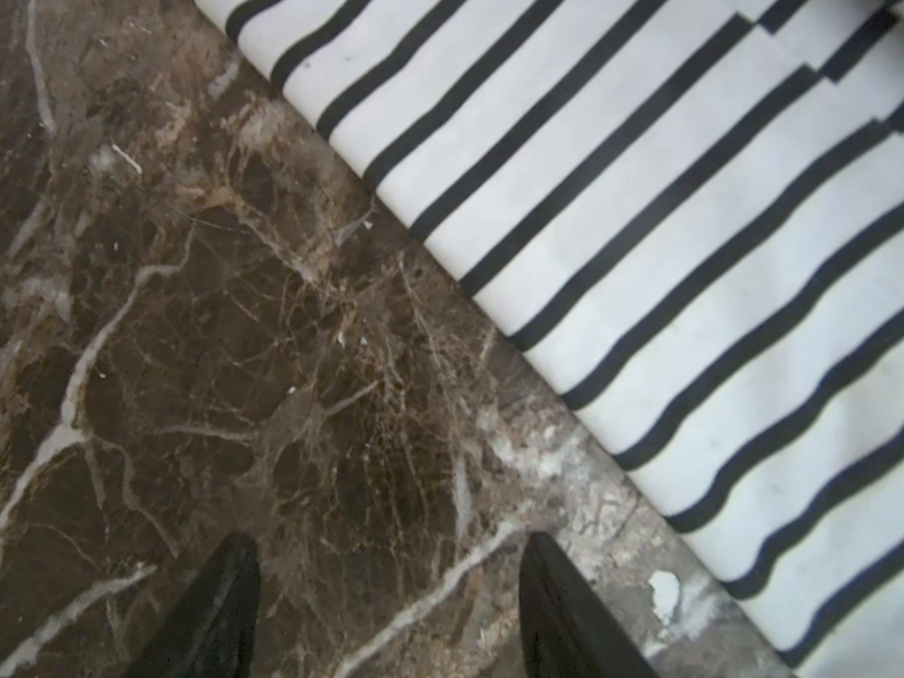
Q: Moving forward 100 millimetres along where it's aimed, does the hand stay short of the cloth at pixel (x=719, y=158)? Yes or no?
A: no
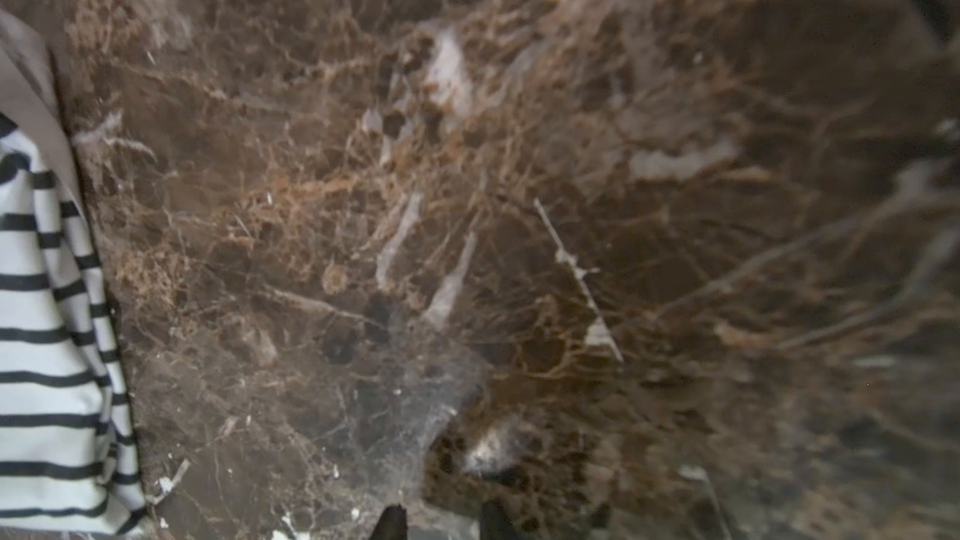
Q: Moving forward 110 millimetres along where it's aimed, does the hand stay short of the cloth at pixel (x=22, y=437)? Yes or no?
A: no
